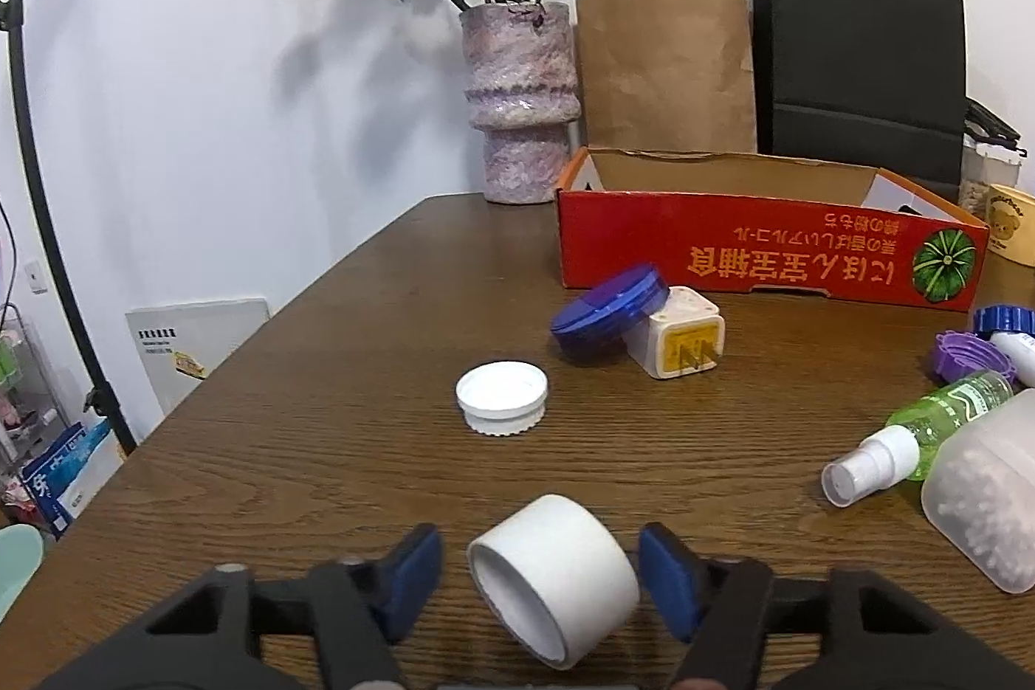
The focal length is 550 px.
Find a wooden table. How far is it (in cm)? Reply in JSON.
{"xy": [323, 438], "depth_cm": 25.1}
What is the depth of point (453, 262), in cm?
44.9
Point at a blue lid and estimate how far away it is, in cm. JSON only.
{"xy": [611, 311], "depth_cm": 26.0}
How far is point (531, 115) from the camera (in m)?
0.540
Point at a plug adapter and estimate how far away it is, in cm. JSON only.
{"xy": [681, 342], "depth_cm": 26.3}
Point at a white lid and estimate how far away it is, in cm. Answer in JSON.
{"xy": [502, 395], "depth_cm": 24.2}
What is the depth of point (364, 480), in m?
0.224
